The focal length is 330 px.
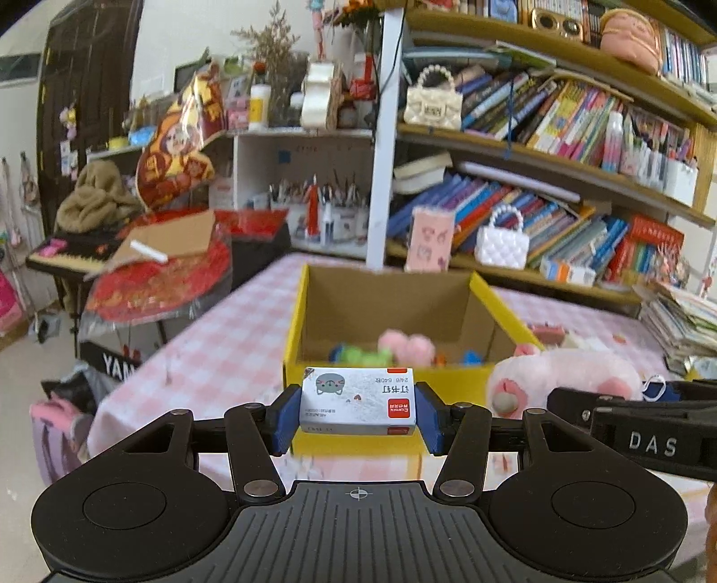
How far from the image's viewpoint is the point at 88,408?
0.860 metres

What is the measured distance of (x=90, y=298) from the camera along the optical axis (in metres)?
0.527

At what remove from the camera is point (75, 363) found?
90.2cm

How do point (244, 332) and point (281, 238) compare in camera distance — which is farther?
point (281, 238)

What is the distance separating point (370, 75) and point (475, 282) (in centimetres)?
59.5

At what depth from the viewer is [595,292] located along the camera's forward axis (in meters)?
0.680

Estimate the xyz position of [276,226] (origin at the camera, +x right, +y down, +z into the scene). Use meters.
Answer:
(-0.203, -0.197, 0.770)

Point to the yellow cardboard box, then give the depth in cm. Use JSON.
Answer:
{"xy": [300, 310], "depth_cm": 33.1}

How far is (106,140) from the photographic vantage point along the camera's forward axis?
1.102 meters

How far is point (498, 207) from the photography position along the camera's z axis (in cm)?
70.3

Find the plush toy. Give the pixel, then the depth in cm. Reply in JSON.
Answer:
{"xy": [569, 372], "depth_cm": 15.7}

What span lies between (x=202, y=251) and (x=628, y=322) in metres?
1.011

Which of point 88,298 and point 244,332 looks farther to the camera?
point 88,298

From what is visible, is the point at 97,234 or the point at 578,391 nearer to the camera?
the point at 578,391

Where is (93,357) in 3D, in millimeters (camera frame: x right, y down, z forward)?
(-990, 182, 941)

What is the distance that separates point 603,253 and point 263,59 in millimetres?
1045

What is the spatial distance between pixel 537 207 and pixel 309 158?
695 mm

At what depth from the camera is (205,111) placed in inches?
28.33

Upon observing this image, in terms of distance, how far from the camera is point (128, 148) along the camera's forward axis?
85.6 centimetres
